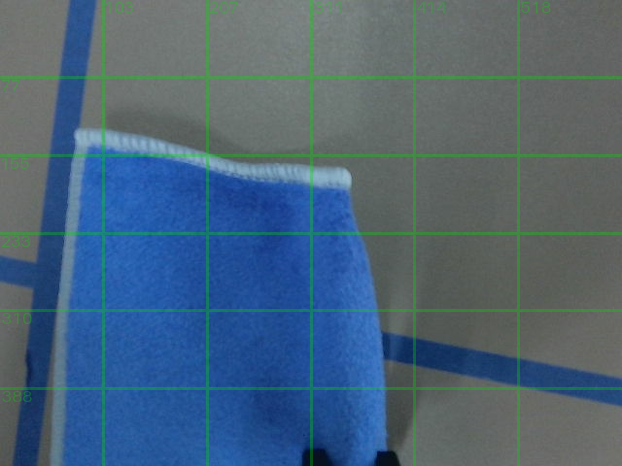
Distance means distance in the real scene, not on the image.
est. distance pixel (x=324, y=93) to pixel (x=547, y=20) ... 78 mm
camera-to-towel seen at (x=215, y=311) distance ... 153 mm
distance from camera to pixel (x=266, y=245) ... 151 mm
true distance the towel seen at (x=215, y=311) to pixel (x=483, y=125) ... 112 mm
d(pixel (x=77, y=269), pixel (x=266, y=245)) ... 68 mm
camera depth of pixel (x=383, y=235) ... 160 mm
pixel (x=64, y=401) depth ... 161 mm
